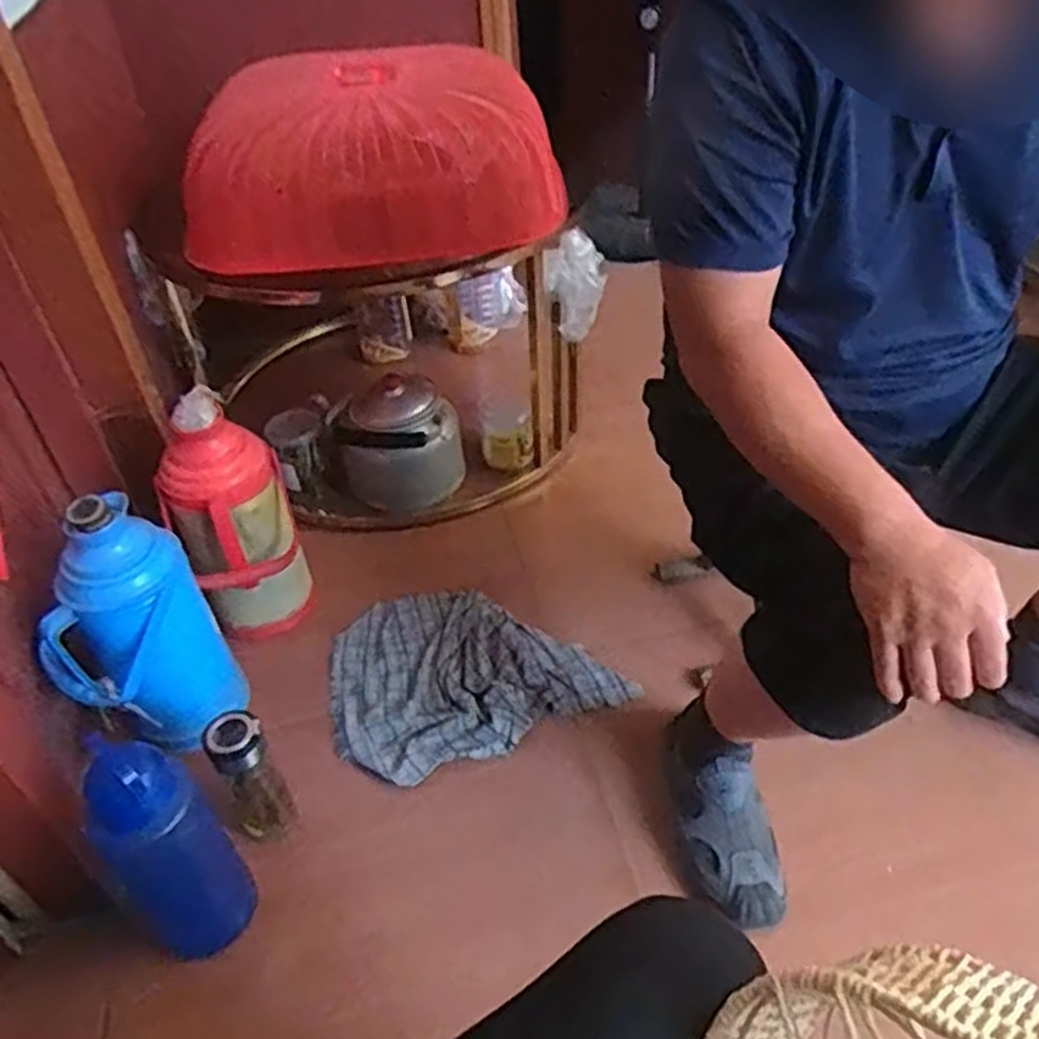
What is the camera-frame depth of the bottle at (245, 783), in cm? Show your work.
Edge pixels: (222, 714), (275, 836)
True size across the line of sight ~ 15.9 cm
Apparent size = sqrt((275 - 222)**2 + (836 - 714)**2) = 133 px
Focal length ~ 840 px
Distance from the camera = focal length * true size / apparent size = 840 * 15.9 / 133 = 100.4 cm
